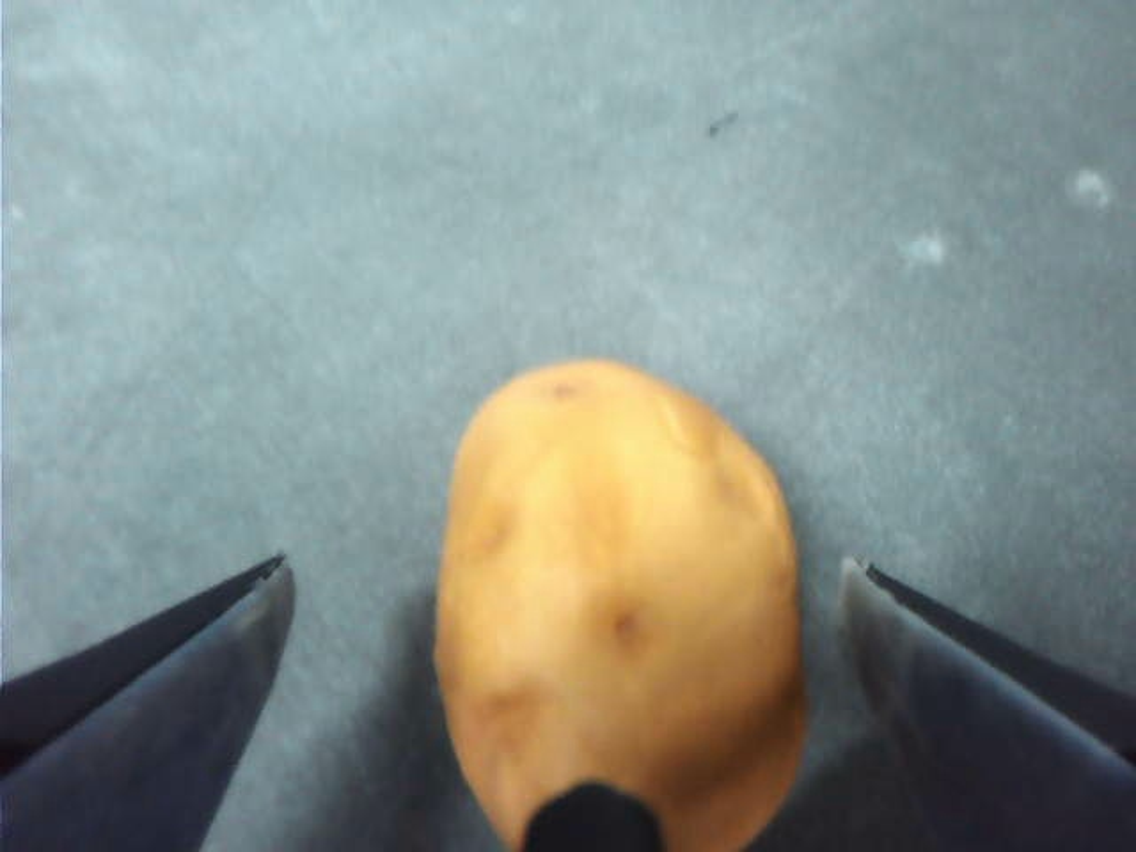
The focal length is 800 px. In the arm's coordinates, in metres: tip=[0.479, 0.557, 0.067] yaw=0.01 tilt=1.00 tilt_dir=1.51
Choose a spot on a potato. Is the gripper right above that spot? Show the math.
Potato: at (616, 646)
Going straight down, the gripper lands at: (581, 577)
Error right in the image ≈ 0.003 m
Error up in the image ≈ -0.020 m
Image right, in the arm's axes = (cos(yaw), sin(yaw)) = (cos(0.01), sin(0.01)) = (1.000, 0.010)
Image up, in the arm's axes = (-sin(yaw), cos(yaw)) = (-0.010, 1.000)
Move = error right · image right + error up · image up = 0.003 · (1.000, 0.010) + (-0.020) · (-0.010, 1.000) = (0.003, -0.020) m
Goal = tip + move = (0.479, 0.557) + (0.003, -0.020) = (0.482, 0.537) m
Distance to move = √(0.003² + (-0.020)²) = 0.02022 m
Lined up (within 0.02 m)? 0.02022 ≥ 0.02, so no
